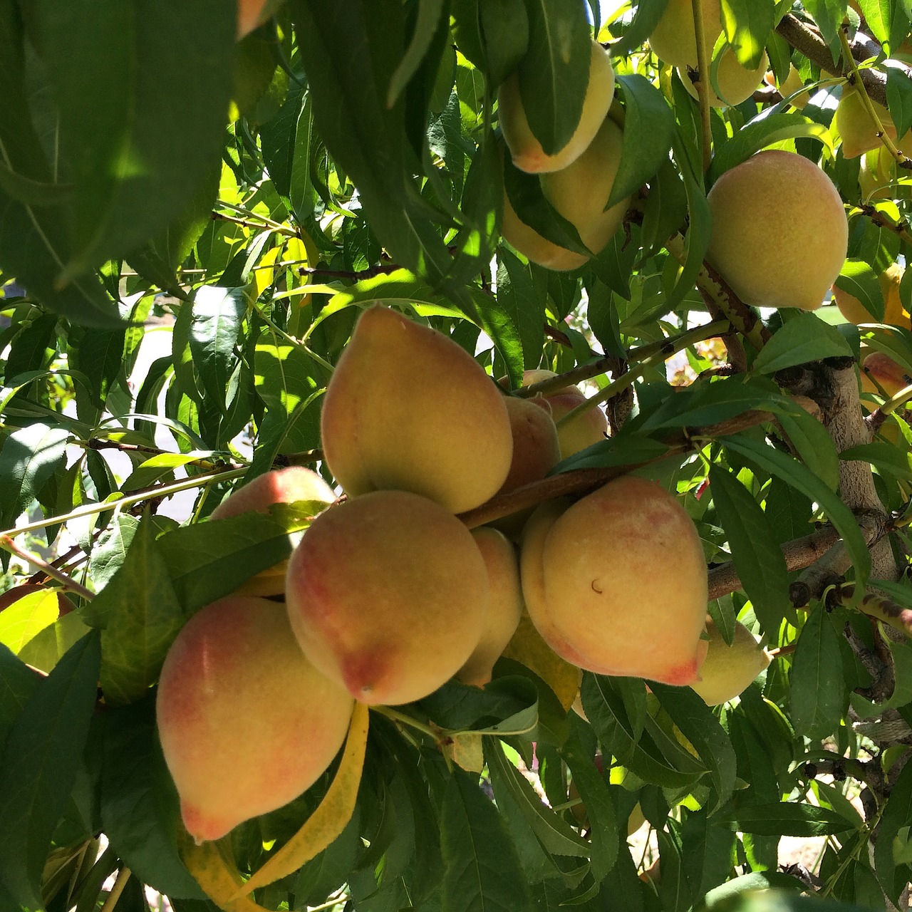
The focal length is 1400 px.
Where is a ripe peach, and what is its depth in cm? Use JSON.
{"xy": [244, 714], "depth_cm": 43.9}
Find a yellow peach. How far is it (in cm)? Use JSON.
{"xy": [387, 596], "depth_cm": 43.0}
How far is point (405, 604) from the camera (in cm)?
42.9
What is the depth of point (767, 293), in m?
0.577
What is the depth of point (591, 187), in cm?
52.9
